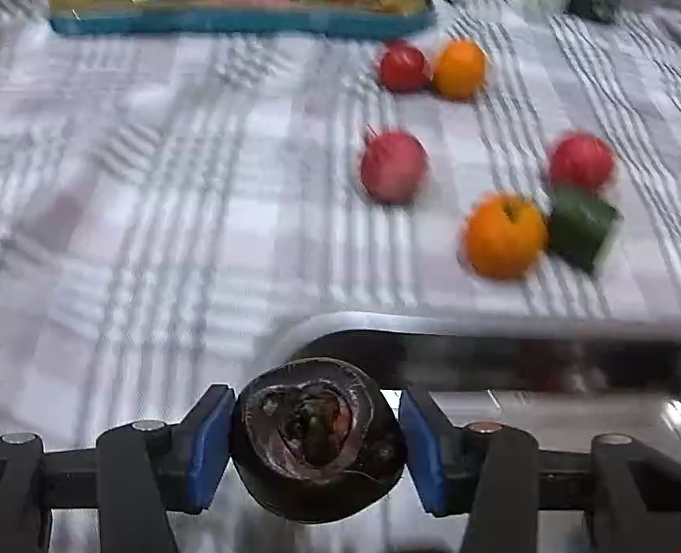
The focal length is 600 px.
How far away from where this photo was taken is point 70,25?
0.39 m

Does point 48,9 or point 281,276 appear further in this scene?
point 48,9

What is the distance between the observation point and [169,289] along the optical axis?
262mm

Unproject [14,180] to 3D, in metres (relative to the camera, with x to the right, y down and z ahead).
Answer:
(-0.168, -0.049, 0.271)

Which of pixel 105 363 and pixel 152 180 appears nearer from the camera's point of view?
pixel 105 363

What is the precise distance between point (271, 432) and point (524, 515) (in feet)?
0.24

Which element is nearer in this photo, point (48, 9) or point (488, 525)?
point (488, 525)

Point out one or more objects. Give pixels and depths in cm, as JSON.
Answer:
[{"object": "tomato", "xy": [402, 66], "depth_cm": 37.1}, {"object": "blue tray", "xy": [235, 21], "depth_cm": 40.2}, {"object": "dark purple round fruit", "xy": [316, 434], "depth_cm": 13.3}]

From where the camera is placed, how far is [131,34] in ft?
1.30

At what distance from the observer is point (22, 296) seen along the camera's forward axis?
0.742 ft

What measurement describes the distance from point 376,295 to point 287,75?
18.4 centimetres

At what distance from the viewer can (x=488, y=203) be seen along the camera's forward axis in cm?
28.4

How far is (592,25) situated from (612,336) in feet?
1.28

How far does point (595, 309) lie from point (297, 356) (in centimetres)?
15.5

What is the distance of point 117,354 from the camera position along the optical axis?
0.24 metres

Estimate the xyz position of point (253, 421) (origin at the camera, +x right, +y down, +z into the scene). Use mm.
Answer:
(-20, 34, 134)

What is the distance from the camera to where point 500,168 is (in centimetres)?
34.6

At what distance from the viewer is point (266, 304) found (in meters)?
0.26
